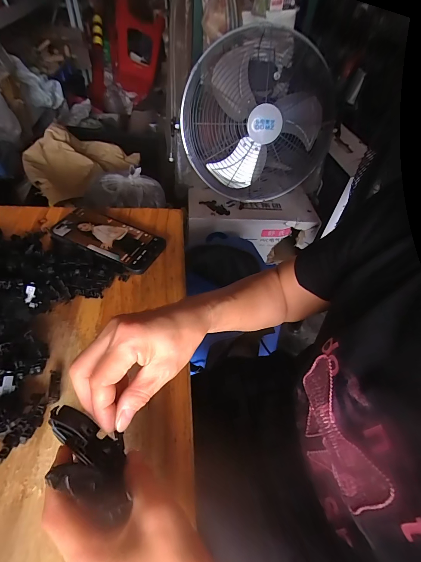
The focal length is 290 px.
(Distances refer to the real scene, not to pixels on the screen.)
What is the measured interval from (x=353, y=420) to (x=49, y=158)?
111.8 cm

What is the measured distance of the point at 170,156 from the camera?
110.7 centimetres

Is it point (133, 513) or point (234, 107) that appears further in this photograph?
point (234, 107)

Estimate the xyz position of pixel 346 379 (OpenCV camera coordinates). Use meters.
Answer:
(0.108, 0.078, 0.229)

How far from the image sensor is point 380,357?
0.690 feet

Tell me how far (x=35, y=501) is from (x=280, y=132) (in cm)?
88.1

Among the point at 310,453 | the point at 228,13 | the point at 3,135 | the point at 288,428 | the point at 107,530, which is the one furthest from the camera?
the point at 3,135

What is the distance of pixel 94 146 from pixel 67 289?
100.5 cm

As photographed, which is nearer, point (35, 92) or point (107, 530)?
point (107, 530)

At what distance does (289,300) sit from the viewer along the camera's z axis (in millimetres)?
382

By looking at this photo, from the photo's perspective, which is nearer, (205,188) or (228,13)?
(228,13)

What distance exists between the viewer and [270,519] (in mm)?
310

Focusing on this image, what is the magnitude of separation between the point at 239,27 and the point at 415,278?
0.837 m

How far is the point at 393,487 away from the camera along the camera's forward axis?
0.198 metres

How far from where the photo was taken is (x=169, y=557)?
0.169 metres

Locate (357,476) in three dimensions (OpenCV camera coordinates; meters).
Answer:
(0.114, 0.151, 0.223)

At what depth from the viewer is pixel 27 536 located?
0.232 m

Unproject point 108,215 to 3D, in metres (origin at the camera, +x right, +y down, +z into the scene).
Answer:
(-0.167, -0.108, 0.473)

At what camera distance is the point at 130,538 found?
17.4cm

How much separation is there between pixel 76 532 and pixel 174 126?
893mm

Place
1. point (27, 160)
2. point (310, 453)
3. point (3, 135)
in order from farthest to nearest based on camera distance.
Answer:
point (3, 135)
point (27, 160)
point (310, 453)

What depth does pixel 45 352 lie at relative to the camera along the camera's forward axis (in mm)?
322

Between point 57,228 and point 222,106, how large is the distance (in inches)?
22.33
